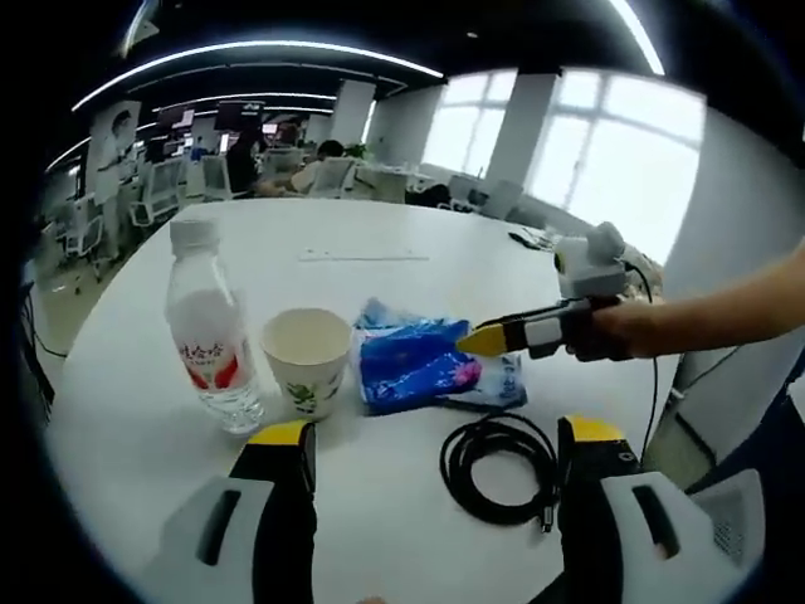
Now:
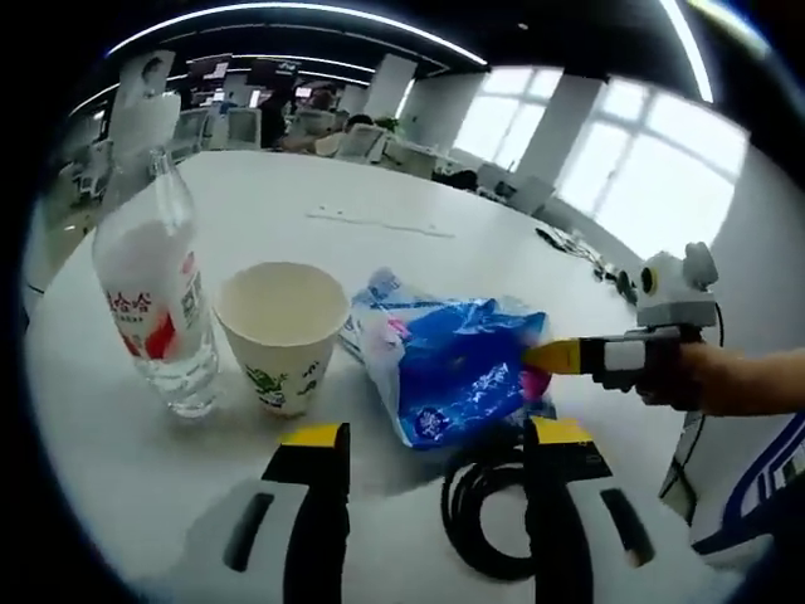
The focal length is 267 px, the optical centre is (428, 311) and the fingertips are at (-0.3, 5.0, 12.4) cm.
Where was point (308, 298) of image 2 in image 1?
[323, 331]
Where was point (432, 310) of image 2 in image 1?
[406, 326]
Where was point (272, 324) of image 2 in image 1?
[298, 353]
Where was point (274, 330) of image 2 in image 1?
[305, 354]
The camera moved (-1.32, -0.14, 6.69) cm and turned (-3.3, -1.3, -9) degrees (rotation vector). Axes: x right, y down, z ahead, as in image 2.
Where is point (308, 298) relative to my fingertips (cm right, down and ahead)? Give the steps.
Same point in image 1: (323, 331)
Lens distortion: small
With the camera's turn undone = (323, 331) rotated by (3.3, 1.3, 9) degrees = (329, 300)
Disparity in x = 329 - 308 = 21 px
Pixels from centre = 329 - 428 = -99 px
Depth = (focal length * move right - pixels from centre * move ahead) / disparity = (267 * (-1.32) - (-99) * 6.69) / 21 = (-352.44 - (-662.31)) / 21 = 309.87 / 21 = 14.8 cm
Right of the camera: about -7.2 cm
Down from the camera: about -0.7 cm
From the fingertips = (right, down, depth) - fingertips = (-7.2, -0.7, 14.8) - (-0.3, 5.0, 12.4) = (-6.9, -5.7, 2.4) cm
If I closed now, would that point be between the fingertips? no
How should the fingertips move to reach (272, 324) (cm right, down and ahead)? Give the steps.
Same point in image 1: (298, 353)
Lens distortion: too large to triangulate
Depth: about 14.4 cm
Right of the camera: about -9.7 cm
Down from the camera: about 0.8 cm
From the fingertips = (right, down, depth) - fingertips = (-9.7, 0.8, 14.4) - (-0.3, 5.0, 12.4) = (-9.4, -4.2, 2.0) cm
If I closed now, would that point be between the fingertips? no
